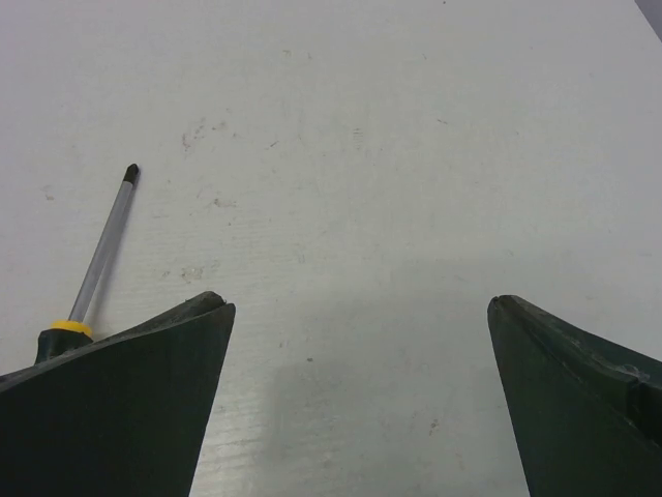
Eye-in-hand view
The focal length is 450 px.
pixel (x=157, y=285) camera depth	232 millimetres
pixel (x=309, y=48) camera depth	314 millimetres
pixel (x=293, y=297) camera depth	226 millimetres
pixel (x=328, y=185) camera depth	257 millimetres
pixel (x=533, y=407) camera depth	110 millimetres
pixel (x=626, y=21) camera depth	321 millimetres
